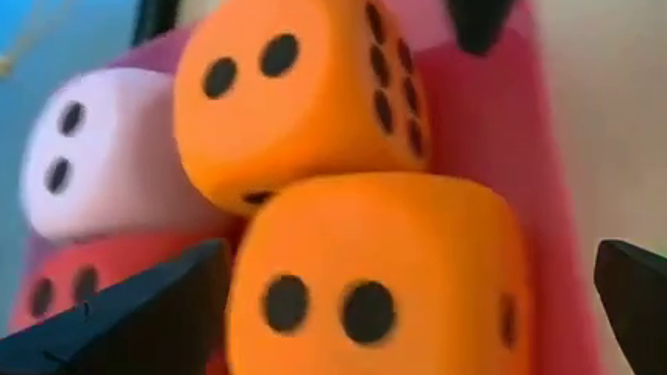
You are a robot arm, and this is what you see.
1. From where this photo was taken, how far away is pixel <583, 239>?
20.4 centimetres
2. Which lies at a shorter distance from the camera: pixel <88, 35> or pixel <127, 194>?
pixel <127, 194>
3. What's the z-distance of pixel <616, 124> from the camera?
21.0 centimetres
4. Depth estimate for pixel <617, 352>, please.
18.6 centimetres
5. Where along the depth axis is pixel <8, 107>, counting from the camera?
230.7 centimetres
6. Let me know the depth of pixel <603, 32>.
22.2 centimetres
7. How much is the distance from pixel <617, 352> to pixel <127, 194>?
20.4 centimetres
